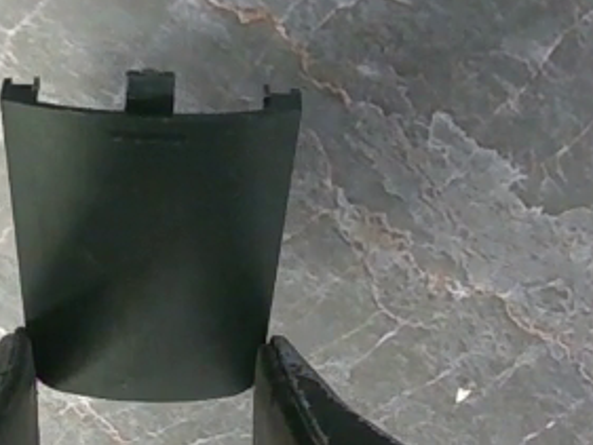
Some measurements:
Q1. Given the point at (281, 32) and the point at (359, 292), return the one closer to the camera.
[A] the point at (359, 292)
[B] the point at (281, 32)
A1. [B] the point at (281, 32)

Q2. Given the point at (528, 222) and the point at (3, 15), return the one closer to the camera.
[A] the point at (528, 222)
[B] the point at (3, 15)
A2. [B] the point at (3, 15)

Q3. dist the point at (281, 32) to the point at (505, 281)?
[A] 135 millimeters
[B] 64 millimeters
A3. [B] 64 millimeters

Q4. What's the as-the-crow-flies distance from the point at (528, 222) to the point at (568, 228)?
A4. 7 millimeters

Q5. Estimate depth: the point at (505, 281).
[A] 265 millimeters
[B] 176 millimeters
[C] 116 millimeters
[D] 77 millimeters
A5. [B] 176 millimeters

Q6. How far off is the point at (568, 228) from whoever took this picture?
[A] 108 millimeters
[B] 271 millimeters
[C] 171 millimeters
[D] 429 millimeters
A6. [C] 171 millimeters

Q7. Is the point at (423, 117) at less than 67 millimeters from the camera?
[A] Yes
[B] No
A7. [B] No

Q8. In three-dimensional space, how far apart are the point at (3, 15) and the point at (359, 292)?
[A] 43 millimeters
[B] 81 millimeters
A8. [B] 81 millimeters

